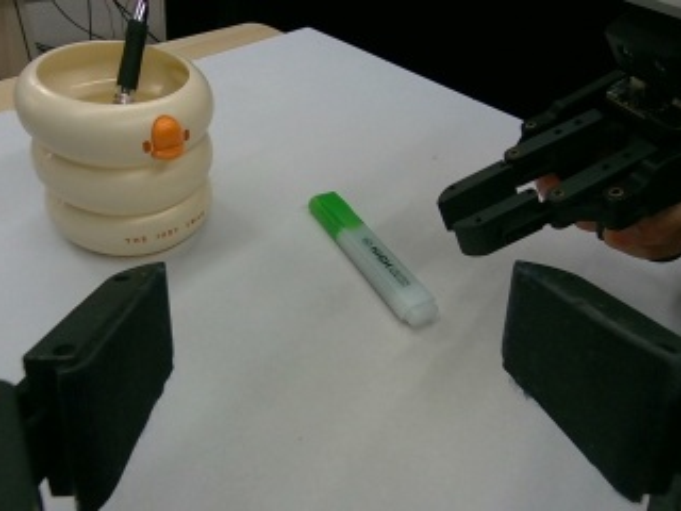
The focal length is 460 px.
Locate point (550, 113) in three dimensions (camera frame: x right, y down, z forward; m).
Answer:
(0.114, -0.077, 0.262)

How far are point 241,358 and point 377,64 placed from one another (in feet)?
1.478

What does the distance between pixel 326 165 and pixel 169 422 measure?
0.821 feet

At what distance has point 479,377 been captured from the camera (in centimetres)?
26.6

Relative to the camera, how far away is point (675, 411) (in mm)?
68

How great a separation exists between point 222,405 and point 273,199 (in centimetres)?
17.1

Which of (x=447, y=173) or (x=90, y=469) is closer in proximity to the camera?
(x=90, y=469)

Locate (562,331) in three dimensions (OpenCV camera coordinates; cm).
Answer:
(3.9, 1.3, 8.5)

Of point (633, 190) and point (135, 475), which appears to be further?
point (633, 190)

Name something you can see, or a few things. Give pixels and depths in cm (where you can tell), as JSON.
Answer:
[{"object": "green-capped highlighter", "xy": [373, 258], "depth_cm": 29.9}, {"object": "cream ring-shaped pen holder", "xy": [115, 160]}, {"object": "dark pen", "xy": [133, 50], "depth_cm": 24.0}]

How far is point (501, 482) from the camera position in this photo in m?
0.224

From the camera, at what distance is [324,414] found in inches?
9.03

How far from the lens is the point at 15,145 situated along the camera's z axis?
33.1cm

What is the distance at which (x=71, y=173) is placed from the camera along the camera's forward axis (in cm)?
22.8

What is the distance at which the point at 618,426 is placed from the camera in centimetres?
7.6

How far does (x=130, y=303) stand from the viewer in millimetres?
76

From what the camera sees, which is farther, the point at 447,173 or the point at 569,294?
the point at 447,173

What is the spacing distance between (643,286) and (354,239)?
0.727ft
